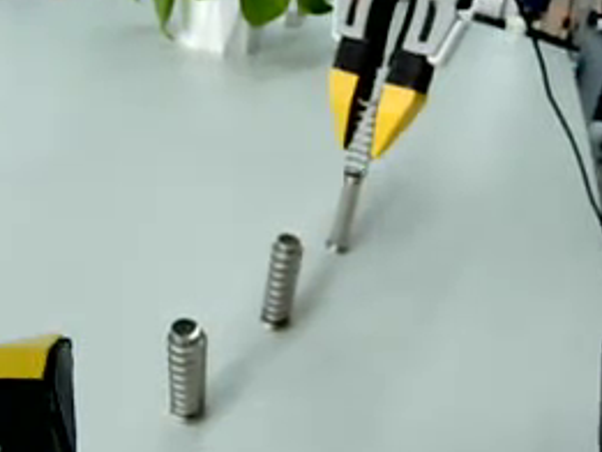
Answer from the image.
From where the picture was taken, the spot at pixel <522, 109> is about 71.8 cm away.
From where the picture was taken, the spot at pixel <100, 63> is about 58.3 cm away.
From where the picture was taken, the spot at pixel <169, 347> is about 18.4 cm away.
From where the picture was taken, the spot at pixel <151, 257> is about 29.9 cm away.
From where the picture was taken, the spot at pixel <245, 303> is about 28.2 cm away.
From where the picture was taken, the spot at pixel <21, 335> is about 22.5 cm away.
Between the spot at pixel <151, 257> and the spot at pixel <395, 44>, the distance is 20.7 cm.
